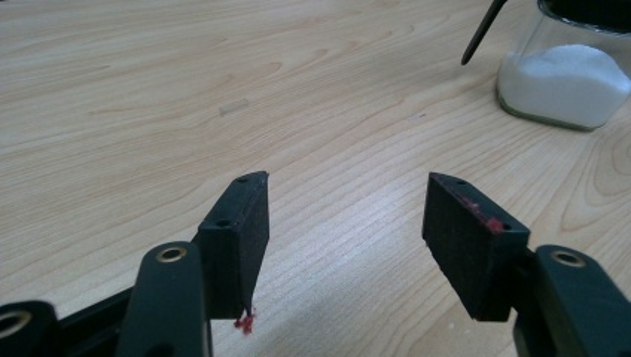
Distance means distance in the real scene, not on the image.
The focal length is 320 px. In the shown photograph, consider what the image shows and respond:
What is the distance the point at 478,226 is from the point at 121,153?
0.603 ft

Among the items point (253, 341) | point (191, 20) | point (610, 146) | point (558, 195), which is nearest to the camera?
point (253, 341)

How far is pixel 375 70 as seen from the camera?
26.8 cm

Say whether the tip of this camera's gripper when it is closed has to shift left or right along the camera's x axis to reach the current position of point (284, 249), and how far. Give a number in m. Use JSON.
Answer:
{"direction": "left", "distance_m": 0.024}

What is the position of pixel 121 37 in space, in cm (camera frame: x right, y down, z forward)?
(-16.9, -12.2, 27.8)

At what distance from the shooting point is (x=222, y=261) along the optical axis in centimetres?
7.1

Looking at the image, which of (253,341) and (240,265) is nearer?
(240,265)

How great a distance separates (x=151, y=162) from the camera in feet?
0.58

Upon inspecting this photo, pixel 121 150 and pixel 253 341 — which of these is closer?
pixel 253 341

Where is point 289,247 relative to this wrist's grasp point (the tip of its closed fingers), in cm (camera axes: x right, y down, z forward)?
(-2.2, 2.4, 3.4)

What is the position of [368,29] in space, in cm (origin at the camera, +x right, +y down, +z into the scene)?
(5.3, -15.3, 32.8)

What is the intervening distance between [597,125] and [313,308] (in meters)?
0.23

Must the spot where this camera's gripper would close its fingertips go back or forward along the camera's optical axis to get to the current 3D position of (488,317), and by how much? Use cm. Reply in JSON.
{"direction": "back", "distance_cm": 4.1}

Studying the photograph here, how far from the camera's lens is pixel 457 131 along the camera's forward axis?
21.7 cm

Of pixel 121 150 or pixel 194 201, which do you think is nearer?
pixel 194 201

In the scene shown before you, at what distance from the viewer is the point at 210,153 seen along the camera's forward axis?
18.6 centimetres

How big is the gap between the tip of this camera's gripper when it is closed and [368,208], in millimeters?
56

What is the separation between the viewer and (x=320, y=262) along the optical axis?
143 millimetres

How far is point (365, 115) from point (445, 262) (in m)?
0.15

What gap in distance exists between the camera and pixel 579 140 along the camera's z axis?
22.0cm

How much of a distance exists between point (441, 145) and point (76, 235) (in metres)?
0.20

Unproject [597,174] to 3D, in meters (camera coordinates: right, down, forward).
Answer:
(0.173, -0.003, 0.196)

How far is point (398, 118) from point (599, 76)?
0.407 feet

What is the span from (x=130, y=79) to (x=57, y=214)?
0.404 feet

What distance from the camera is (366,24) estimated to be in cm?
33.6

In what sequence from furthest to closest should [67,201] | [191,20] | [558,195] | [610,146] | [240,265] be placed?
[191,20] > [610,146] > [558,195] > [67,201] > [240,265]

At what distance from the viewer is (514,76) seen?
0.23 metres
